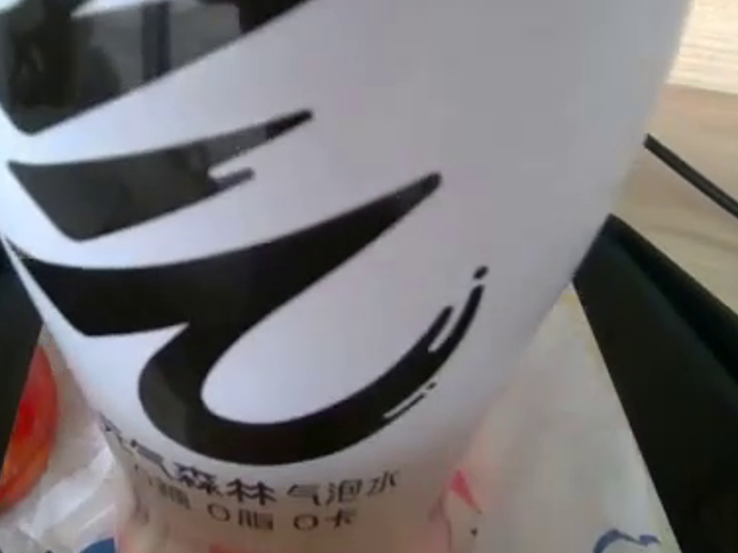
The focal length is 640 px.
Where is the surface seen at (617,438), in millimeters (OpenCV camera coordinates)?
(72, 48, 207)

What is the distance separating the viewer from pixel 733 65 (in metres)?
0.383

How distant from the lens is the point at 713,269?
0.271 metres

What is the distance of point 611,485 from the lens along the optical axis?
0.641 feet

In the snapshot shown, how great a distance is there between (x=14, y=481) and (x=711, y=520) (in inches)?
6.07

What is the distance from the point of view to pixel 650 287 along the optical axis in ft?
0.338

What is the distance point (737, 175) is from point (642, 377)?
0.865 feet

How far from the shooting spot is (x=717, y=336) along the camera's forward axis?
0.095m

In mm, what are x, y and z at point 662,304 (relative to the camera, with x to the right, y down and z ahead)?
(41, 4, 100)

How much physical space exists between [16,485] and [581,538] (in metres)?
0.150

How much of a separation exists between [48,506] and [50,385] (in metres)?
0.032

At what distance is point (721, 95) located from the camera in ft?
1.261

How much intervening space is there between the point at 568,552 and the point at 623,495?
26 millimetres

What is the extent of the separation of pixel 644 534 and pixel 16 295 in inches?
6.67

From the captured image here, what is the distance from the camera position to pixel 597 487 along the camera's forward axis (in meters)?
0.194

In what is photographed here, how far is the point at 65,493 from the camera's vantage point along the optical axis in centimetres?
16.7

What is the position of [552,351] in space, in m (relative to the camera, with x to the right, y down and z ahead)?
(0.059, 0.025, 0.228)

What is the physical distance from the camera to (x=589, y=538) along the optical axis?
18.3cm
